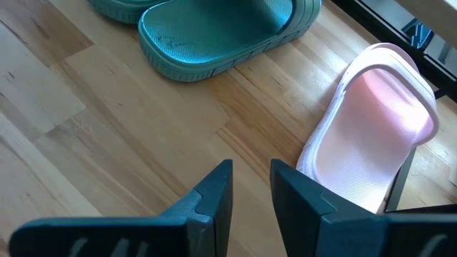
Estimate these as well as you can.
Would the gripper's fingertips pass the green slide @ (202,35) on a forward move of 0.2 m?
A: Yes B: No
A
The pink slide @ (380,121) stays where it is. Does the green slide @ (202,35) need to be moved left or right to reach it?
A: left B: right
B
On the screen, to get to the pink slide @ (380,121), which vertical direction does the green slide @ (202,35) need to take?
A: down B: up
A
